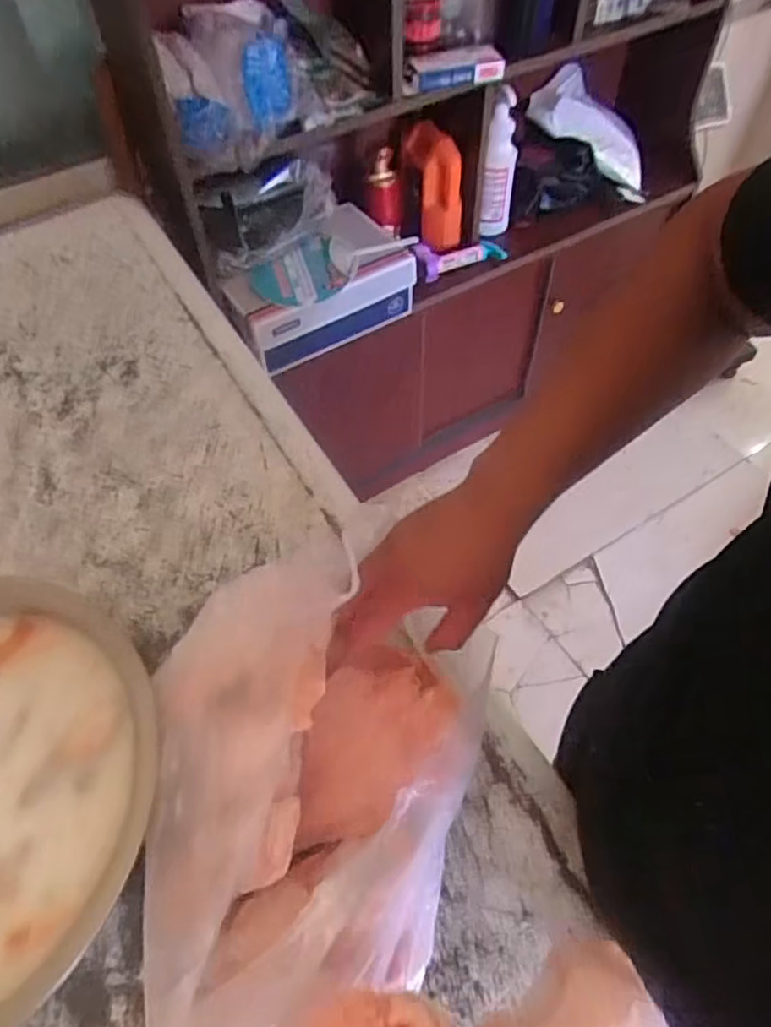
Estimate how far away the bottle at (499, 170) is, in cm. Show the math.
Edge pixels: (510, 86), (490, 238)
Real size ≈ 30.1 cm
Size in pixels = √((510 − 490)² + (238 − 86)²) = 153 px
Focal length ≈ 650 px
Distance from the camera = focal length × real size ÷ size in pixels = 650 × 30.1 ÷ 153 = 127.9 cm
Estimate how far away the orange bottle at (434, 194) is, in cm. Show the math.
Edge pixels: (421, 121), (453, 249)
Real size ≈ 24.9 cm
Size in pixels = √((453 − 421)² + (249 − 121)²) = 132 px
Distance from the camera = focal length × real size ÷ size in pixels = 650 × 24.9 ÷ 132 = 122.6 cm
